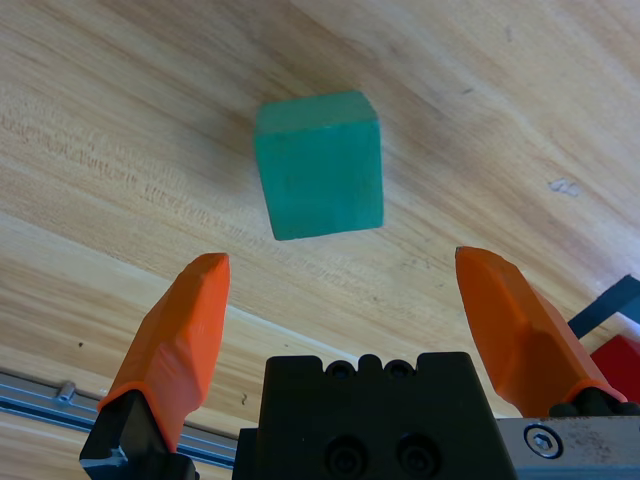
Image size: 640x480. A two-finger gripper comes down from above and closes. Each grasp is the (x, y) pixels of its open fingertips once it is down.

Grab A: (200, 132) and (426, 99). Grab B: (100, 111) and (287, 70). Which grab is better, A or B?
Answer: A

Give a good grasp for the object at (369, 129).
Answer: [[240, 165], [397, 140]]

